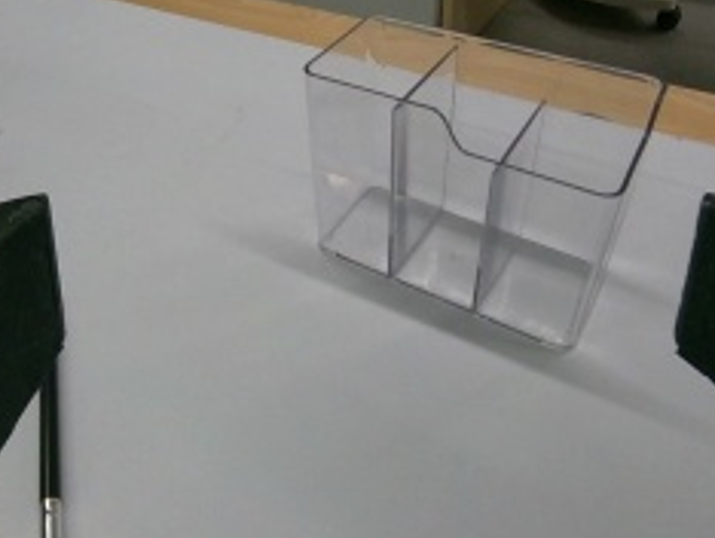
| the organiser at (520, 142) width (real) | 12.5 centimetres |
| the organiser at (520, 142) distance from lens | 27.2 centimetres |
